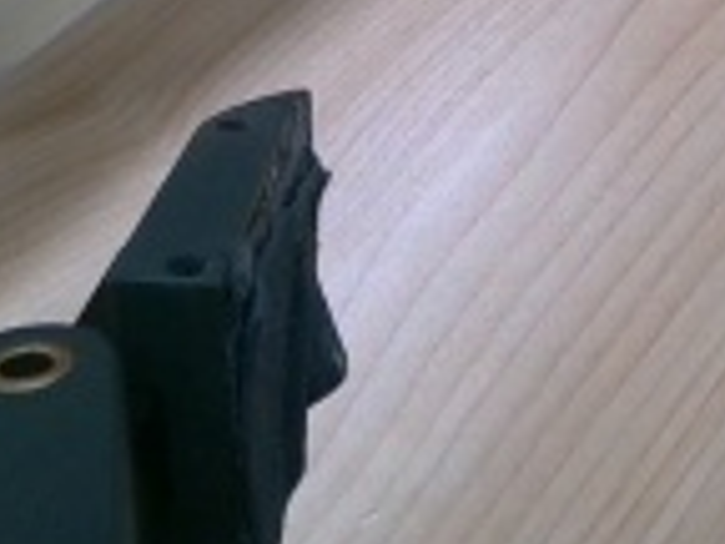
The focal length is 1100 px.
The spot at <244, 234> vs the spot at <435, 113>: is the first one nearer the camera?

Yes.

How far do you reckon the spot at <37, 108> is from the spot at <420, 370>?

9.3 cm.

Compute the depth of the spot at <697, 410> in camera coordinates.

21.4 cm.

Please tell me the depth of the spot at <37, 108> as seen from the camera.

22.3 cm.

